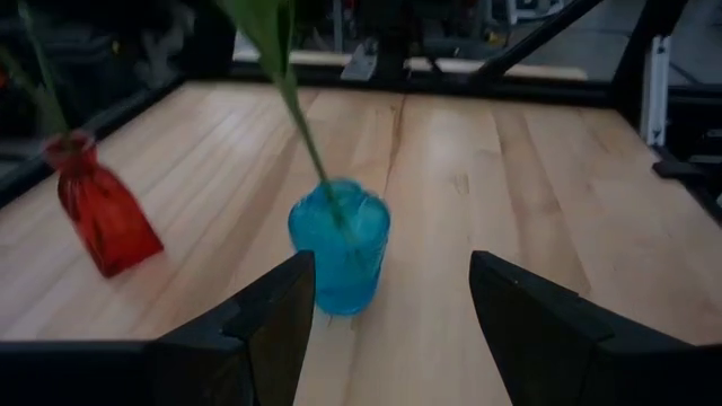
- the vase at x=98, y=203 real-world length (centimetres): 12
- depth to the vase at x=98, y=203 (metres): 0.28
